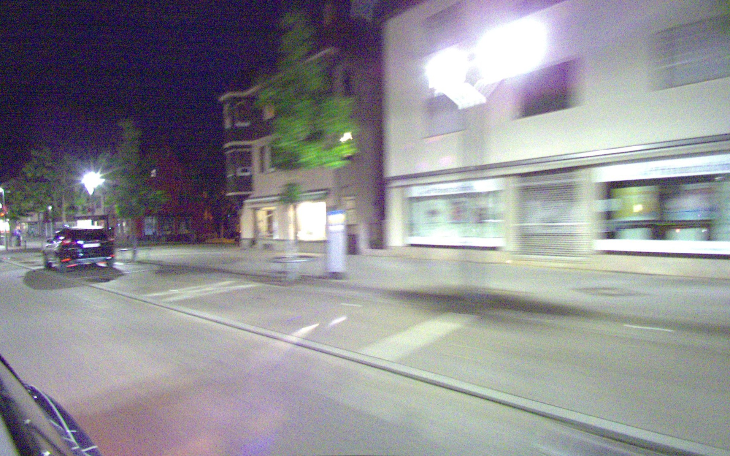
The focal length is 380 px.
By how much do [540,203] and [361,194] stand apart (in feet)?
28.6

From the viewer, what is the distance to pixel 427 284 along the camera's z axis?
28.4 feet

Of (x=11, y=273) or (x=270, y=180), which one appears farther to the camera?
(x=270, y=180)

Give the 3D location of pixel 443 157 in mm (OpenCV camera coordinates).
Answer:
(2944, -2357, 13280)

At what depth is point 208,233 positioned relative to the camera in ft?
175

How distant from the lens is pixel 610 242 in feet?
32.4

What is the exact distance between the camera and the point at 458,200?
13.5 metres

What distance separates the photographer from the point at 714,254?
8445 millimetres

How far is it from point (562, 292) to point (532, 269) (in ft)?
10.2

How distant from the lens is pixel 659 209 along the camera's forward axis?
910 cm

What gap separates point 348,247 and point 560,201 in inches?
359

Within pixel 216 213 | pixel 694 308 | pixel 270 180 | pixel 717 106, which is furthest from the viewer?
pixel 216 213

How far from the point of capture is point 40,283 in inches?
456

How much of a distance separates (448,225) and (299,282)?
6.51 meters

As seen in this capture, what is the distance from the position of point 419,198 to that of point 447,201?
134cm

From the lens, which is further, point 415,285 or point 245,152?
point 245,152

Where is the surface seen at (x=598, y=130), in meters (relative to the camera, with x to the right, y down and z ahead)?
(6.24, -2.44, 9.90)

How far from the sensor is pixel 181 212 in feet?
155

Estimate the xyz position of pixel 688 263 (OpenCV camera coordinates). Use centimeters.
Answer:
(762, 83, 877)

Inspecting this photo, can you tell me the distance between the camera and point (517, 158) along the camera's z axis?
37.3 ft

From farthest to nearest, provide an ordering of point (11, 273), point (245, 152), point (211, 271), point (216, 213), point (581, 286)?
point (216, 213), point (245, 152), point (11, 273), point (211, 271), point (581, 286)

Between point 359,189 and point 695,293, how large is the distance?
13.7 m
